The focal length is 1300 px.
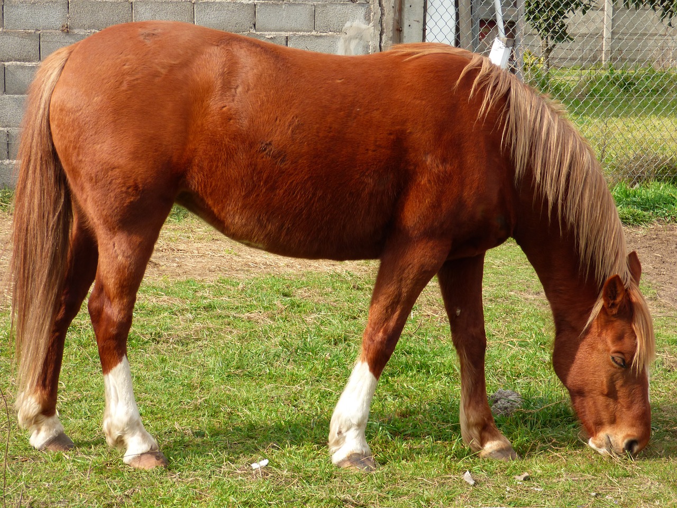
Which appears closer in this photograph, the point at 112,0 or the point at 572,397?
the point at 572,397

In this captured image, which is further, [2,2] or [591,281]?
[2,2]

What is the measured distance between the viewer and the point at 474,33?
56.9ft

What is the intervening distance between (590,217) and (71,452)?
99.5 inches

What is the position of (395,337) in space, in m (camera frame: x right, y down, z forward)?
(0.26, 0.37, 5.80)

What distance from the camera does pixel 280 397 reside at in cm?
716

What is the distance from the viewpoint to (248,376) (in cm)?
767

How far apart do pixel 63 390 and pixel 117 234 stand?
80.3 inches

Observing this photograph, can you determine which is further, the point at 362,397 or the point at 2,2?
the point at 2,2

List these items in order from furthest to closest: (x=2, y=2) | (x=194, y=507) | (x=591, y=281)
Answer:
1. (x=2, y=2)
2. (x=591, y=281)
3. (x=194, y=507)

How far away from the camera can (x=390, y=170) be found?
5527 mm

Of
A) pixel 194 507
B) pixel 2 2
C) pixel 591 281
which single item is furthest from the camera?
pixel 2 2

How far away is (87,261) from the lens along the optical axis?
602 cm

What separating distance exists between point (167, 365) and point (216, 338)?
2.92ft

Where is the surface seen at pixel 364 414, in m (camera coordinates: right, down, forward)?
(0.12, 0.71, 5.79)

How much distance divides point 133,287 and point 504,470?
6.20ft

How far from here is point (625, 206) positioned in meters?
15.0

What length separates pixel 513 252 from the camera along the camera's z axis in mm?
13367

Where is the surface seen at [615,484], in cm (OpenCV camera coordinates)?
(120, 99, 562)

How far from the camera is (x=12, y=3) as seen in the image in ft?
43.1

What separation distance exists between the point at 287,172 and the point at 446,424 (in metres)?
1.97

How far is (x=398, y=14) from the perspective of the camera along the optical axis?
14.0 m

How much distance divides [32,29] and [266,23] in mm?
2388
